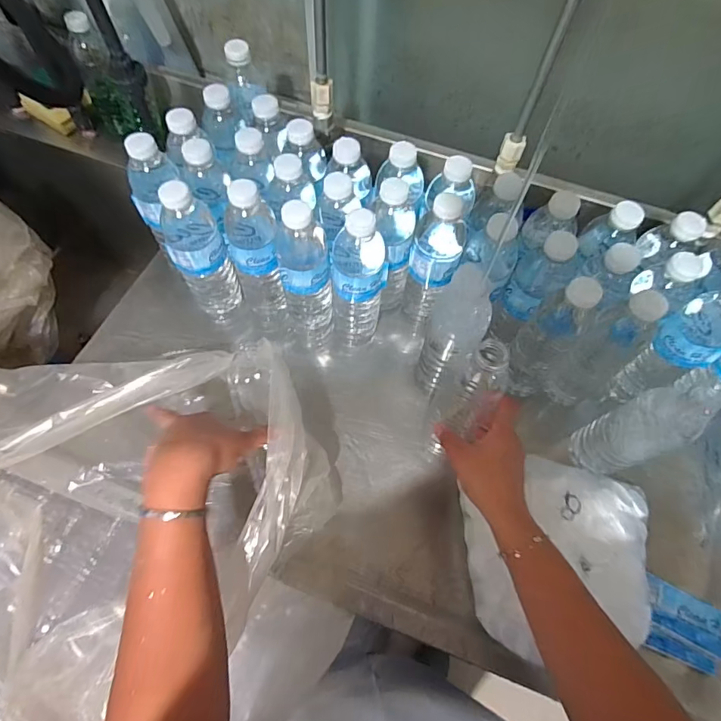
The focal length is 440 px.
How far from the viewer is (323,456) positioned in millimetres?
500

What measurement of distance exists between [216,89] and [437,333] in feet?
1.33

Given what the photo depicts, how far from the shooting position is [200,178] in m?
0.52

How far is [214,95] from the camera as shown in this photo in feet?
1.81

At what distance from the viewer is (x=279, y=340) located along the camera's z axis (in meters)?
0.62

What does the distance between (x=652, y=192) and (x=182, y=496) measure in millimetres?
770

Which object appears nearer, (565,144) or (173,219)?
(173,219)

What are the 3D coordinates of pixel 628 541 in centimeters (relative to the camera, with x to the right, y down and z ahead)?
(28.5, 19.3, 46.0)

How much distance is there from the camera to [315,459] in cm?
49.1

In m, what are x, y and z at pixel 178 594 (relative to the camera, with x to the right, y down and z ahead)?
(-0.138, 0.178, 0.330)

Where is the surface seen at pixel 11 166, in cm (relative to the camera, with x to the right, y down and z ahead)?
(-71.3, -39.6, 91.5)

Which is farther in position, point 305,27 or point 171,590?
point 305,27

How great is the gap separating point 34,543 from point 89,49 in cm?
71.9

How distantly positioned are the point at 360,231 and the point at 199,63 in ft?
2.08

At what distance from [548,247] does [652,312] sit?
0.12 m

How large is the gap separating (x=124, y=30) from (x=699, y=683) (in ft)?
3.66

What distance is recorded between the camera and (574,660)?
1.080ft

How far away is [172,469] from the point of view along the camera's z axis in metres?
0.35

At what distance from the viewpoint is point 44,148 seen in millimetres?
898

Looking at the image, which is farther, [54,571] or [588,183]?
[588,183]

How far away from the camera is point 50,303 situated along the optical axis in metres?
0.85

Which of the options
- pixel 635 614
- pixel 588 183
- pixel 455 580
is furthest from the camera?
pixel 588 183

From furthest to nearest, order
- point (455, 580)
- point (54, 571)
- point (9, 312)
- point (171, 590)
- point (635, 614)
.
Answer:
1. point (9, 312)
2. point (54, 571)
3. point (455, 580)
4. point (635, 614)
5. point (171, 590)
